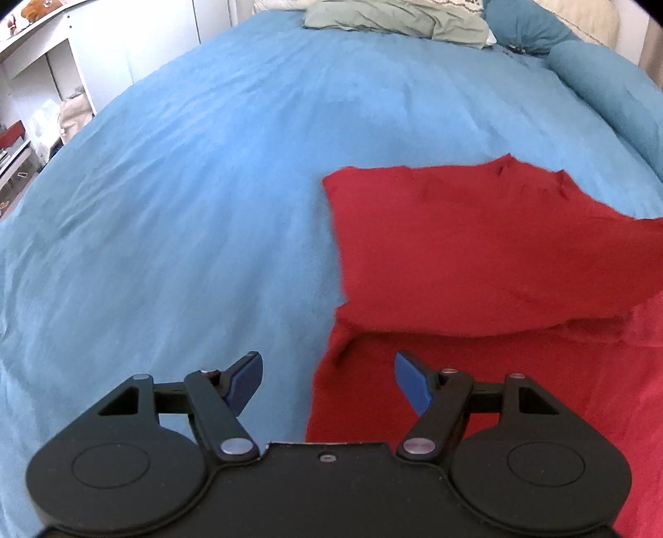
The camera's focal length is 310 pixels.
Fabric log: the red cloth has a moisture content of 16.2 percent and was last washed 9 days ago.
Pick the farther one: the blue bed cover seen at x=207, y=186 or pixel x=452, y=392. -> The blue bed cover seen at x=207, y=186.
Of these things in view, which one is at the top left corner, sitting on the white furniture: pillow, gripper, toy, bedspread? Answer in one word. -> Toy
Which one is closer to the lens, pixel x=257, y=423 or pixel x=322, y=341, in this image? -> Pixel x=257, y=423.
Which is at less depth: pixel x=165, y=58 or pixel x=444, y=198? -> Pixel x=444, y=198.
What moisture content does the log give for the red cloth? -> The red cloth's moisture content is 16.2 percent.
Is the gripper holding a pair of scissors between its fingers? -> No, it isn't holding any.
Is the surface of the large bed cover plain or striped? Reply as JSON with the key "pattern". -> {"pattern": "plain"}
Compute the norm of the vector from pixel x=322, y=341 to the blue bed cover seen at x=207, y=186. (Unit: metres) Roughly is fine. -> 0.19 meters.
